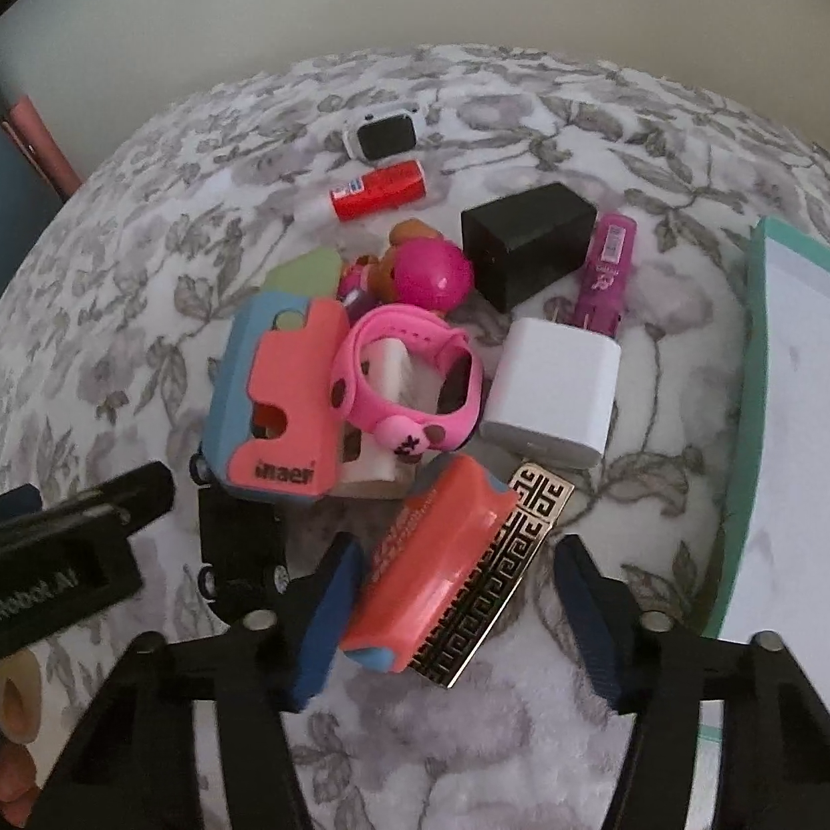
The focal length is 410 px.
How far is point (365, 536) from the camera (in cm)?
14.7
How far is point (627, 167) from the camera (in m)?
0.20
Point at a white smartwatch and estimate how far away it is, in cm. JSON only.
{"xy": [387, 130], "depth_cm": 21.1}
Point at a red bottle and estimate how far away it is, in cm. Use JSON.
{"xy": [380, 190], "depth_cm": 19.3}
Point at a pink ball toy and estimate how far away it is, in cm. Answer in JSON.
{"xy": [433, 271], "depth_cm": 14.6}
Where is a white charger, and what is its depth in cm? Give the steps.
Position in the image: (553, 396)
Endpoints: (494, 377), (612, 411)
Span in pixels = √((612 − 494)² + (411 − 377)²) = 123 px
Real span ≈ 4.1 cm
Distance = focal length × real span / span in pixels = 410 × 4.1 / 123 = 13.7 cm
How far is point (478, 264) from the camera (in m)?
0.16
